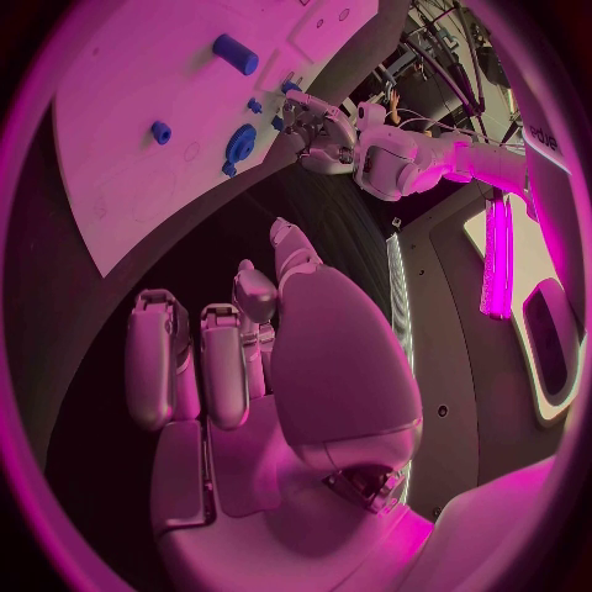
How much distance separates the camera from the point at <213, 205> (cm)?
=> around 33.5 cm
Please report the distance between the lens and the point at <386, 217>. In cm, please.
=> around 246.4 cm
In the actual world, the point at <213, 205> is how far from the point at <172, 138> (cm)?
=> around 23.4 cm
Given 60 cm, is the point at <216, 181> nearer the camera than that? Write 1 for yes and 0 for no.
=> 1
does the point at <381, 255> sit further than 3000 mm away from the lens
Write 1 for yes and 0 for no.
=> 0
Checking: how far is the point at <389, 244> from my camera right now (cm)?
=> around 247.2 cm
